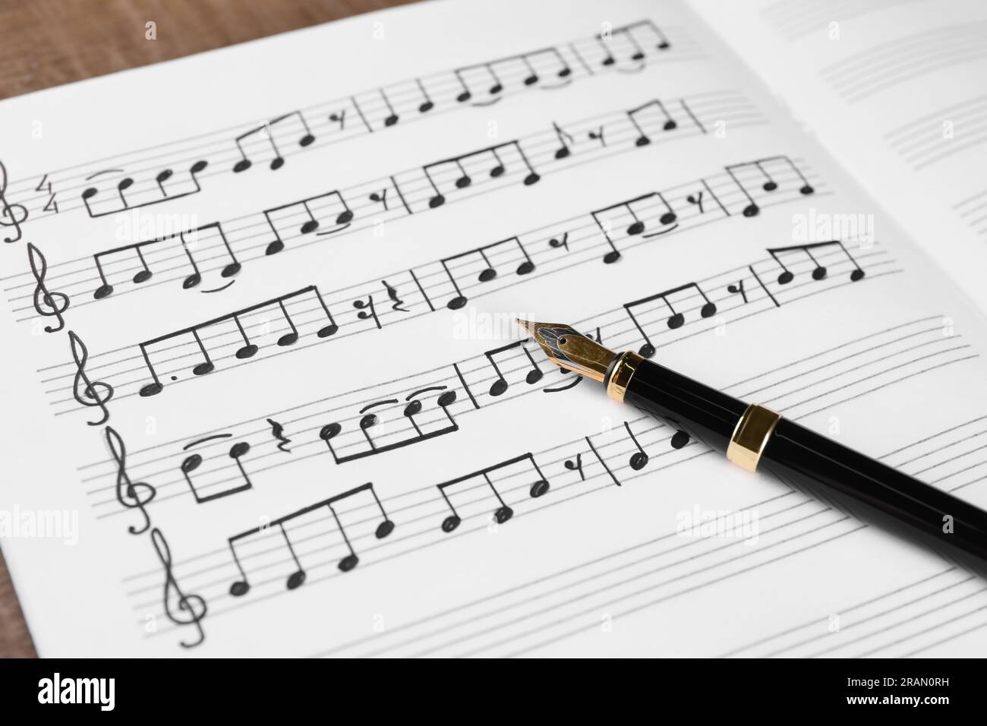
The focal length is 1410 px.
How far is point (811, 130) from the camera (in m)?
0.33
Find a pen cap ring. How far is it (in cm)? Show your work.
Location: (751, 436)
Opposite edges: (737, 465), (765, 408)
Apparent size = √((765 − 737)² + (465 − 408)²) = 64 px
True size ≈ 1.2 cm
Depth = focal length × true size / apparent size = 1410 × 1.2 / 64 = 26.4 cm
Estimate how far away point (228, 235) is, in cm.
30.0
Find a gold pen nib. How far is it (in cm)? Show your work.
Location: (571, 348)
Opposite edges: (517, 320), (608, 367)
Apparent size = √((608 − 517)² + (367 − 320)²) = 102 px
True size ≈ 2.0 cm
Depth = focal length × true size / apparent size = 1410 × 2.0 / 102 = 27.6 cm
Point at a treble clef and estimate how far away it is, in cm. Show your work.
Location: (176, 594)
Opposite edges: (153, 528), (198, 643)
Apparent size = √((198 − 153)² + (643 − 528)²) = 123 px
True size ≈ 2.2 cm
Depth = focal length × true size / apparent size = 1410 × 2.2 / 123 = 25.2 cm
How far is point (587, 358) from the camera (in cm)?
27.7
